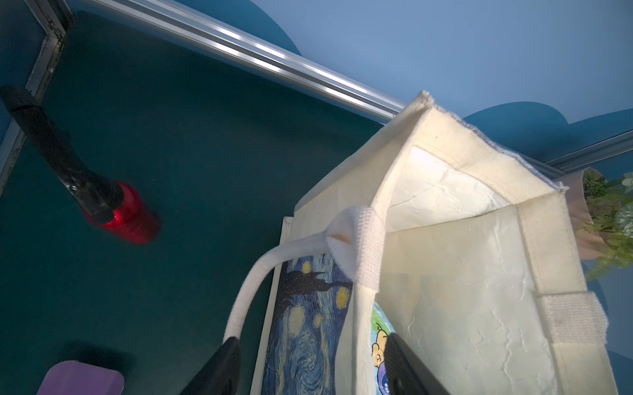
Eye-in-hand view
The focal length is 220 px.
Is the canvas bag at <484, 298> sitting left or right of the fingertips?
right
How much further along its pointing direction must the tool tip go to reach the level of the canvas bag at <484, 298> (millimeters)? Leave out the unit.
99
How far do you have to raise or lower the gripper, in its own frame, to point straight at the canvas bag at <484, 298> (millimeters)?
down 86
